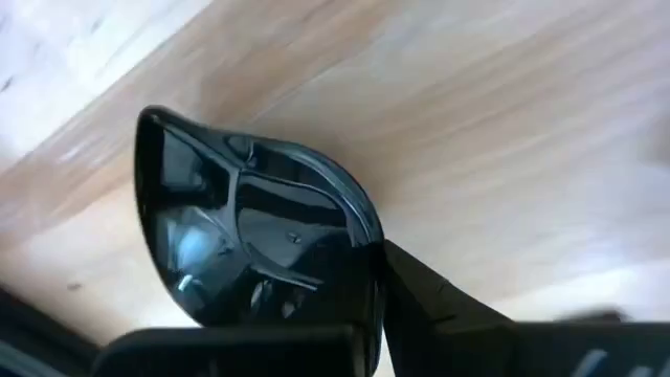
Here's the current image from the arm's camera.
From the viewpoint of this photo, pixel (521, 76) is nine centimetres away.
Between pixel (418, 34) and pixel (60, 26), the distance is ten centimetres.
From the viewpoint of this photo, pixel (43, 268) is fifteen centimetres away.
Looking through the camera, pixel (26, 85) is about ten centimetres away.
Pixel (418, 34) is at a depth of nine centimetres.
